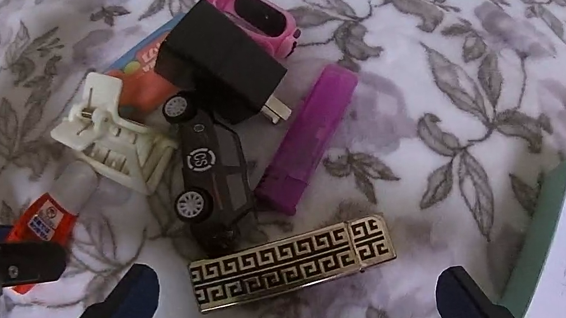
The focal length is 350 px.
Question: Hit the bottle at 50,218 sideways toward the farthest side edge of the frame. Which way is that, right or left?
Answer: right

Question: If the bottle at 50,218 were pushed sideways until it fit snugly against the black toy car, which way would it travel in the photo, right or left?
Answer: right

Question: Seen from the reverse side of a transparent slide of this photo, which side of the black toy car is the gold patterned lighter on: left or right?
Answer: left

